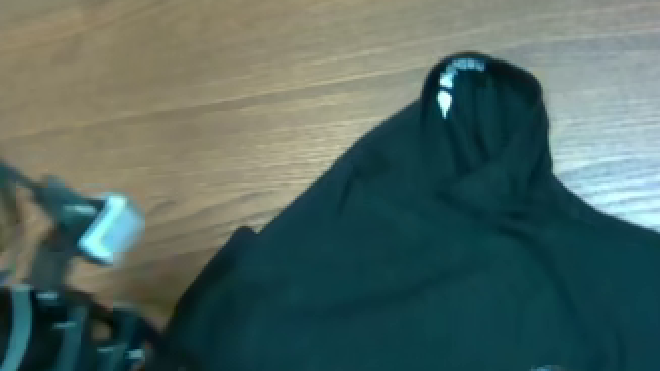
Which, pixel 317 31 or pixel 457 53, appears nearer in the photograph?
pixel 457 53

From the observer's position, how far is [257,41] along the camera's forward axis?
1.995 ft

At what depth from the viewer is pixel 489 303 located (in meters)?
0.463

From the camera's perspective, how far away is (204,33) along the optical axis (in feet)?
2.078

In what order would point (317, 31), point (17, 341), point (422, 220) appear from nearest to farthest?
point (17, 341)
point (422, 220)
point (317, 31)

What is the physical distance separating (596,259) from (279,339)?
0.738ft

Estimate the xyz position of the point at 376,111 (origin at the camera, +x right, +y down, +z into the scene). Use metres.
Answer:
(0.036, -0.060, 0.542)

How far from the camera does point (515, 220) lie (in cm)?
47.7

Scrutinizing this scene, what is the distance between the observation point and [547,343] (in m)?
0.444

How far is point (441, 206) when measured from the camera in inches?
19.58

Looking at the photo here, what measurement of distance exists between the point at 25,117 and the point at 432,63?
0.438 meters

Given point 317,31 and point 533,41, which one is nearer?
point 533,41

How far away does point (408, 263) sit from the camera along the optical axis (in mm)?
490

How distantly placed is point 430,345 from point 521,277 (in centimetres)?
7.6

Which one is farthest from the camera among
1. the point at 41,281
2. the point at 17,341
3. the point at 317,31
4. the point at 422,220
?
the point at 317,31

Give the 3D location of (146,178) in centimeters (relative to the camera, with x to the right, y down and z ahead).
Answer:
(-17.1, -0.7, 59.4)

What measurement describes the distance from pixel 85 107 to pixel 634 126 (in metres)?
0.493

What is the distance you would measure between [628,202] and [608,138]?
48mm

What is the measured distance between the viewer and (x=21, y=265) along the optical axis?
0.606m

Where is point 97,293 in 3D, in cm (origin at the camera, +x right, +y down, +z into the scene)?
(-20.8, 9.7, 56.8)

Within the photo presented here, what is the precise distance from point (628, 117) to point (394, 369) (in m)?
0.236

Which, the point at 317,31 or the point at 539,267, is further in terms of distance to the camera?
the point at 317,31

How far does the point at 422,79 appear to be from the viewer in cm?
53.9
